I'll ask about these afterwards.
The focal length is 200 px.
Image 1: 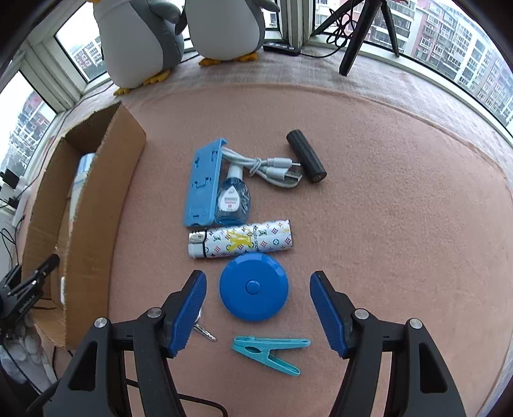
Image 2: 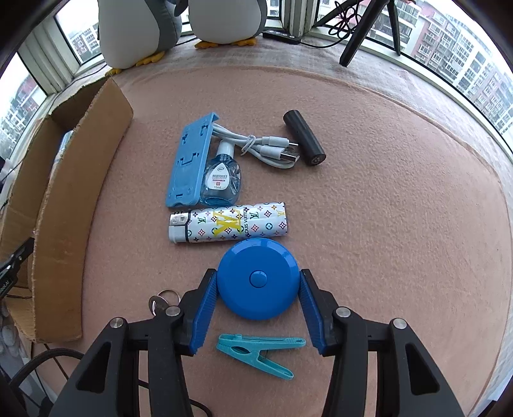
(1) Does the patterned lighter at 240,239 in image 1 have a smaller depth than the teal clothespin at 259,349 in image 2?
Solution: no
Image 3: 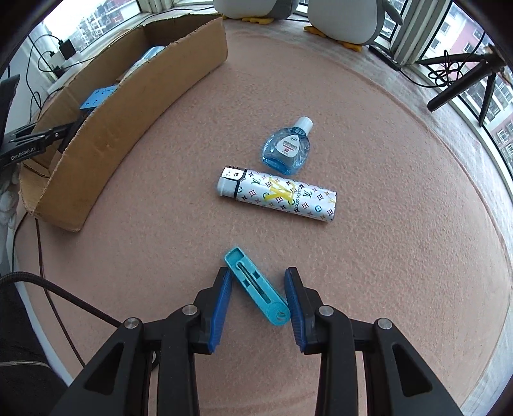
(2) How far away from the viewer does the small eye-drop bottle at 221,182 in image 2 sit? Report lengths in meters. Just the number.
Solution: 0.128
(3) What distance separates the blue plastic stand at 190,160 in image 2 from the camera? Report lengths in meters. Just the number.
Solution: 0.135
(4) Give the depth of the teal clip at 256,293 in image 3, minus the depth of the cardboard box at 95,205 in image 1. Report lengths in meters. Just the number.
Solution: -0.027
